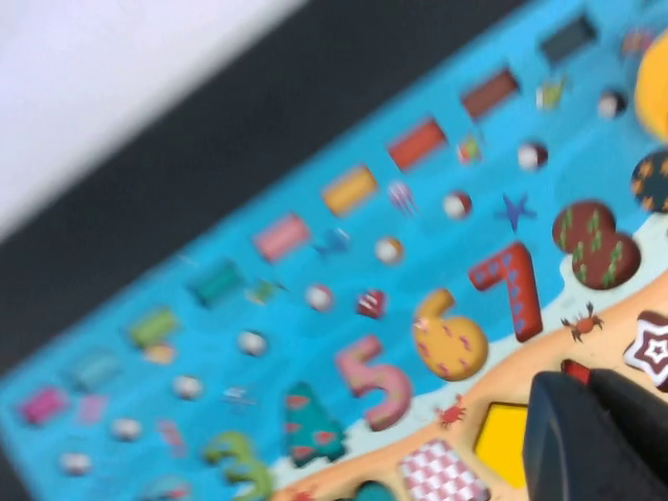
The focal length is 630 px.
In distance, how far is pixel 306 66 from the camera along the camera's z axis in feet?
1.07

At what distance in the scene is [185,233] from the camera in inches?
12.96

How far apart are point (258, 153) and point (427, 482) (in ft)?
0.59

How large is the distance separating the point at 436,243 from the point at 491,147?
2.09 inches

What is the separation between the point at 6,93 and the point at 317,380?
0.721ft

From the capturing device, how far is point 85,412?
1.078 feet

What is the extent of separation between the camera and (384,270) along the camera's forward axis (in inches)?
11.84

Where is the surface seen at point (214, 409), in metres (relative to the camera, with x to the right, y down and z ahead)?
(-0.060, 0.076, 0.314)

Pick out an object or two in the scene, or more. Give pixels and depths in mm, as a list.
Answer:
- yellow pentagon (503, 437): 283 mm

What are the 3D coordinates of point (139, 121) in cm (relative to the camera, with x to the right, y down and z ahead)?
(-10.3, -7.0, 33.3)

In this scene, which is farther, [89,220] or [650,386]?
[89,220]

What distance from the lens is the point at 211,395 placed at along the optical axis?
31.5 centimetres

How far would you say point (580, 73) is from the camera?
302 millimetres

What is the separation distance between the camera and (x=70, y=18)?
33.0 cm

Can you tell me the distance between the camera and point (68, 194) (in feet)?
1.12

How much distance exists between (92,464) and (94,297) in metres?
0.09
